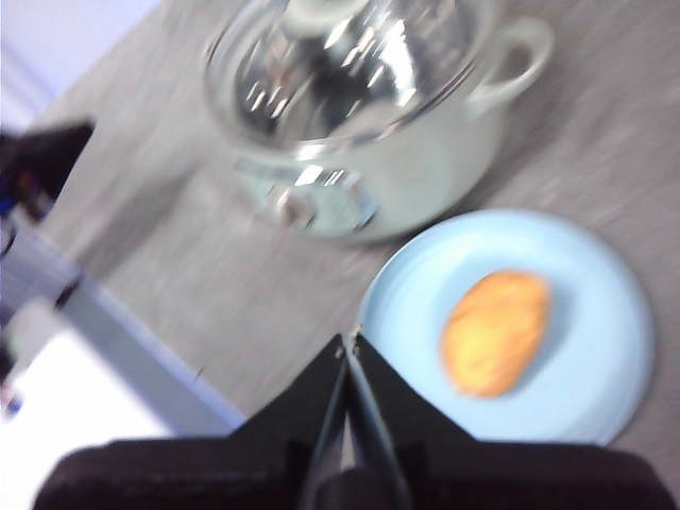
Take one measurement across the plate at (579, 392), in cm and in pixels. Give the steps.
True size ≈ 19.6 cm
Opposite edges: (412, 240), (632, 413)
Size in the image = √((632 − 412)² + (413 − 240)²) = 280 px
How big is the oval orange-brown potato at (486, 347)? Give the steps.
True size ≈ 9.0 cm
Opposite edges: (465, 393), (521, 272)
Size in the image = √((521 − 465)² + (393 − 272)²) = 133 px
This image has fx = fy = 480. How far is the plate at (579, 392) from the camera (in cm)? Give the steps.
Distance = focal length × true size / size in the image = 480 × 19.6 / 280 = 33.6 cm
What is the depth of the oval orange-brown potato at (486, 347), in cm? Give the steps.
Distance = focal length × true size / size in the image = 480 × 9.0 / 133 = 32.5 cm
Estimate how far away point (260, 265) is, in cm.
47.3
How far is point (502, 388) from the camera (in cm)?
31.4
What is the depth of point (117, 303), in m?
0.502
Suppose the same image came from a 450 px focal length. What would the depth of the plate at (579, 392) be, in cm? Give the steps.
Distance = focal length × true size / size in the image = 450 × 19.6 / 280 = 31.5 cm
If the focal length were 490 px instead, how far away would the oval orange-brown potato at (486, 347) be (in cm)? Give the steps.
Distance = focal length × true size / size in the image = 490 × 9.0 / 133 = 33.2 cm
